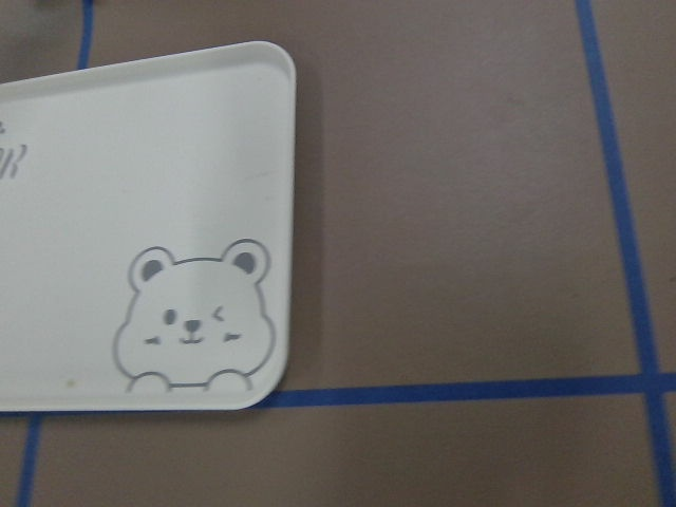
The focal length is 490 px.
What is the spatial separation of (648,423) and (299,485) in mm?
201

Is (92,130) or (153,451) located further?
(92,130)

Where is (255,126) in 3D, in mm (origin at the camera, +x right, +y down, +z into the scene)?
(-64, -95, 369)

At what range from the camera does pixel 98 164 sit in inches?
15.34

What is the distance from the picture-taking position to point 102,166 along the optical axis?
0.388 metres

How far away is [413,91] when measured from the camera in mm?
353

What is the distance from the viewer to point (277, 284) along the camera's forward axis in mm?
329

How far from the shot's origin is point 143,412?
32.6 cm

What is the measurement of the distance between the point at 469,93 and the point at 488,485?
9.94 inches

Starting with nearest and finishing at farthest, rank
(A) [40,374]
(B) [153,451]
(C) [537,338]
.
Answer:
(C) [537,338] < (B) [153,451] < (A) [40,374]

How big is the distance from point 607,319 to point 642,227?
61 millimetres

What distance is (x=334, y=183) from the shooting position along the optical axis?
34.4cm

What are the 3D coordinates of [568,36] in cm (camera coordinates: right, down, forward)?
(16.1, -15.1, 34.1)

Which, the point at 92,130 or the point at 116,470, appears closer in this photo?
the point at 116,470

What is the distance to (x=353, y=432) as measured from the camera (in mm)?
296

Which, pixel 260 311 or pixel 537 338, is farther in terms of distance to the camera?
pixel 260 311

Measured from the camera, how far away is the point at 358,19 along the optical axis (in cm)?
38.0

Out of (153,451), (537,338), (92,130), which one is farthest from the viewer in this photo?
(92,130)

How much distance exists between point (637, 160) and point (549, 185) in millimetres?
55

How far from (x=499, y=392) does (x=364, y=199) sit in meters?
0.150

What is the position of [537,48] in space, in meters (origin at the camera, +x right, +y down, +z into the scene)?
(0.139, -0.143, 0.343)

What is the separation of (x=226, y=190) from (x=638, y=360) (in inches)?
11.26

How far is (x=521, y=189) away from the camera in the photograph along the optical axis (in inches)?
12.49
